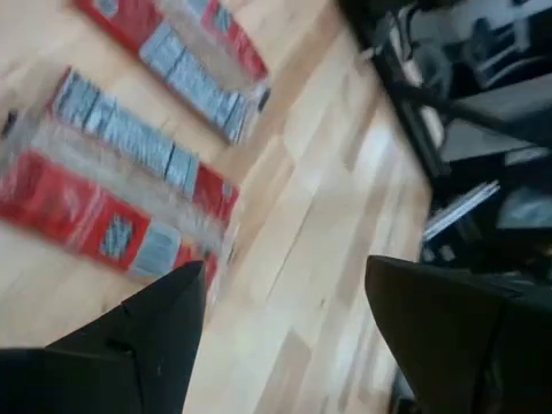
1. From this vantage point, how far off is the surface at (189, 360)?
3.4 in
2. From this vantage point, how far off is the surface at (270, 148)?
15.1 in
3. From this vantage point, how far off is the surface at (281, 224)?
14.9 in
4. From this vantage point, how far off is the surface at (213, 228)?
11.4 in
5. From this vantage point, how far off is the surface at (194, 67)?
11.6 in
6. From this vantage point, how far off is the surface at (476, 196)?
28.0 in
